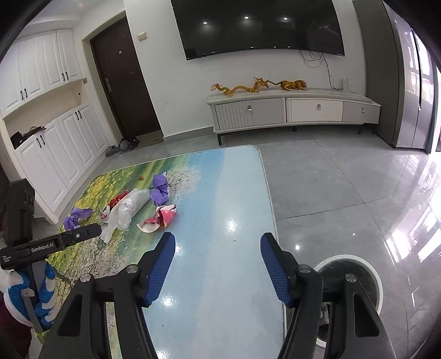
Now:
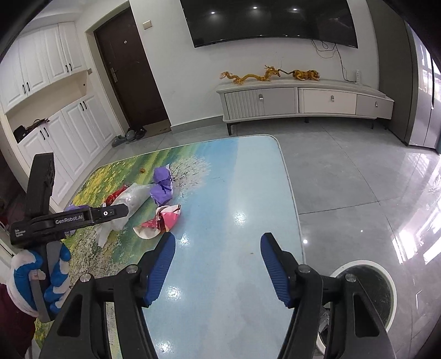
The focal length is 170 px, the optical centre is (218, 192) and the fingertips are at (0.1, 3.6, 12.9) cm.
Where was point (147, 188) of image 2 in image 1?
[145, 193]
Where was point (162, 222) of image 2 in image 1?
[161, 218]
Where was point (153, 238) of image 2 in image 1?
[154, 231]
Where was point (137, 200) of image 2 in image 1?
[137, 204]
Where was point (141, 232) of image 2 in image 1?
[144, 227]
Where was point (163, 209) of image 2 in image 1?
[162, 207]
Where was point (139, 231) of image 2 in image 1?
[142, 227]
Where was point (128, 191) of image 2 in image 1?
[129, 196]
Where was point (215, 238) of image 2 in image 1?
[207, 238]
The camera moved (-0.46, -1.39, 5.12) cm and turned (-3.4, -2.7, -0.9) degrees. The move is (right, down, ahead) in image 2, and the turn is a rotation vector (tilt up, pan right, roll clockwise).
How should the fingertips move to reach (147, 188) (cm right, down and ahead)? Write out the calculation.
Match in image 1: (145, 193)
Lens distortion: small
Without the rotation = (145, 193) rotated by (3.4, 2.7, 0.9) degrees = (154, 182)
Parallax in x = 154 - 147 = 7 px, too small to triangulate
Estimated depth ≈ 28.5 cm
Right of the camera ≈ -12.7 cm
Down from the camera ≈ -0.7 cm
Offset = (right, down, depth) - fingertips = (-12.7, -0.7, 28.5) - (0.1, 3.6, 12.9) = (-12.8, -4.3, 15.6) cm
If I closed now, would that point be between the fingertips? no
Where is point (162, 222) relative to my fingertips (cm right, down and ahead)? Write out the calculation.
Match in image 1: (161, 218)
Lens distortion: small
Without the rotation = (161, 218) rotated by (3.4, 2.7, 0.9) degrees = (170, 207)
Parallax in y = 207 - 222 = -15 px
Pixels from centre = 207 - 192 = 15 px
Depth = (focal length × move down - pixels from centre × move ahead) / parallax = (170 × (-1.39) - 15 × 5.12) / (-15) = (-236.3 - 76.8) / (-15) = -313.1 / (-15) = 20.9 cm
Right of the camera ≈ -7.1 cm
Down from the camera ≈ 3.9 cm
Offset = (right, down, depth) - fingertips = (-7.1, 3.9, 20.9) - (0.1, 3.6, 12.9) = (-7.2, 0.3, 8.0) cm
If I closed now, would that point be between the fingertips? no
